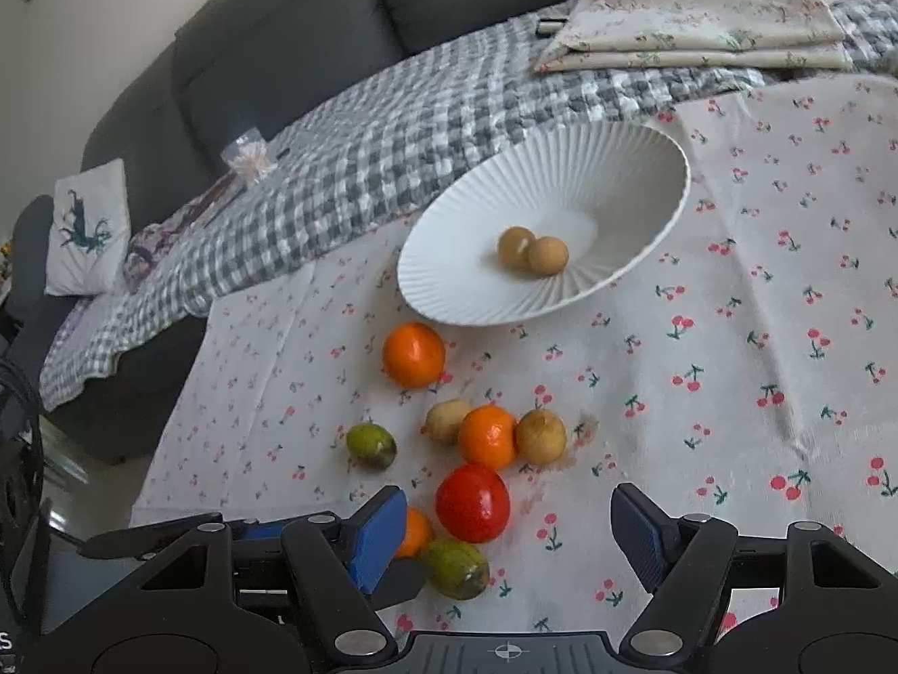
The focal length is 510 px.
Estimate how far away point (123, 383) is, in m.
0.766
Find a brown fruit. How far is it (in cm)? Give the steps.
Position in the image: (548, 255)
Opposite edges: (527, 256), (568, 256)
Size in pixels = 568 − 527 = 41 px
Physical size ≈ 2.7 cm
Distance = focal length × physical size / size in pixels = 510 × 2.7 / 41 = 33.6 cm
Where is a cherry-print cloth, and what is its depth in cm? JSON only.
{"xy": [830, 347], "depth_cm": 21.6}
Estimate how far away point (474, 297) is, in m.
0.325
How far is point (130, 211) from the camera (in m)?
1.038
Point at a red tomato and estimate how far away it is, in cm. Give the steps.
Position in the image: (473, 496)
Opposite edges: (447, 477), (501, 531)
Size in pixels = √((501 − 447)² + (531 − 477)²) = 76 px
Physical size ≈ 3.7 cm
Distance = focal length × physical size / size in pixels = 510 × 3.7 / 76 = 24.8 cm
